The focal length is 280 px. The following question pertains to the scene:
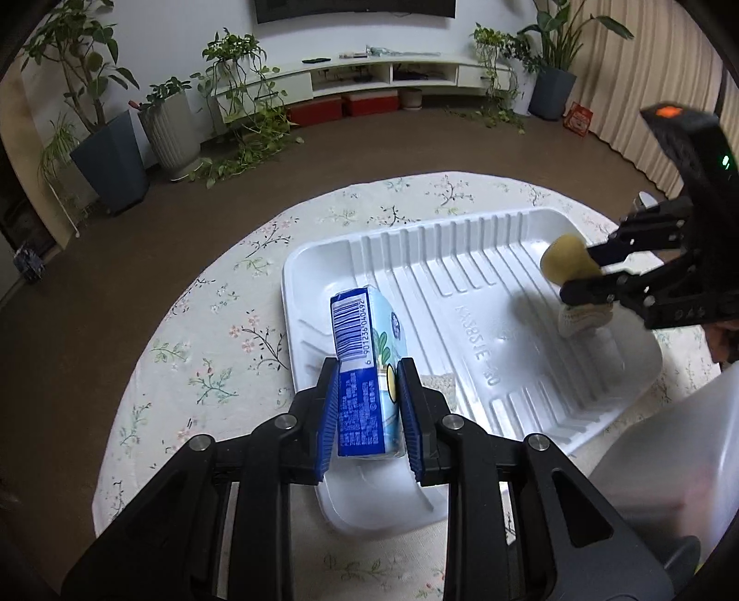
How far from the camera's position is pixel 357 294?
0.402 feet

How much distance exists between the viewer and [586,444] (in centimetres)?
13.5

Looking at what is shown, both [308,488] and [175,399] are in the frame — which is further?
[175,399]

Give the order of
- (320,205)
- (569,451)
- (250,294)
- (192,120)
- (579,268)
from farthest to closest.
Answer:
(192,120) > (320,205) > (250,294) > (579,268) > (569,451)

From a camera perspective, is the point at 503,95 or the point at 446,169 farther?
the point at 503,95

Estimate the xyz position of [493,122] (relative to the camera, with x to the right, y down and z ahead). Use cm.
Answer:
(86.3, -118.3, 154.9)

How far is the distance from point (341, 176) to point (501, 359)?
111.8 cm

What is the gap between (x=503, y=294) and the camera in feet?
0.696

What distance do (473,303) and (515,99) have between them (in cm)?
235.0

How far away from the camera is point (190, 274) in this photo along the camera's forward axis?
86.6 cm

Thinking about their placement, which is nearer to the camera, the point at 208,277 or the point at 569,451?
the point at 569,451

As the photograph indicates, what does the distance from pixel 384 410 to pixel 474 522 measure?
0.191ft

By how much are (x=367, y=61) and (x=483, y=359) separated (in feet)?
5.573

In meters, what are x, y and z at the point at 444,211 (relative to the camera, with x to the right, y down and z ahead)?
(0.078, -0.084, 0.272)

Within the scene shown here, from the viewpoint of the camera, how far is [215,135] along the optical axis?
4.319 ft

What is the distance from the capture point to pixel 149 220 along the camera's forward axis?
3.518 feet

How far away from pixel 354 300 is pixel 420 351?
3.35 inches

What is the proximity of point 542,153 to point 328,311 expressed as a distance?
181.6 cm

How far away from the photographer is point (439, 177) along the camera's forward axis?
0.310 m

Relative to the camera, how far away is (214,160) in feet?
4.128

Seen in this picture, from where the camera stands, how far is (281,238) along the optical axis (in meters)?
0.253

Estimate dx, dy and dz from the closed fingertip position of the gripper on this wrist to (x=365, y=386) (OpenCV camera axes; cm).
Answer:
(0.0, 0.0, -2.6)

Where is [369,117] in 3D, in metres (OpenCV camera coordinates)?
(0.015, -1.109, 1.535)

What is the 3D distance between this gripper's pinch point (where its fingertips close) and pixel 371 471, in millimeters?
66

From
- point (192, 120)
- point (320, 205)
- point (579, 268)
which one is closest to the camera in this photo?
point (579, 268)

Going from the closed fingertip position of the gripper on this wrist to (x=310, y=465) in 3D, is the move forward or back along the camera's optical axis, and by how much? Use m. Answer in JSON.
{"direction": "back", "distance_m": 0.064}

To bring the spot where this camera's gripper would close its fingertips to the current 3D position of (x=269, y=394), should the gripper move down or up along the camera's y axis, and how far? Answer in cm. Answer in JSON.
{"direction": "down", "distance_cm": 3.0}
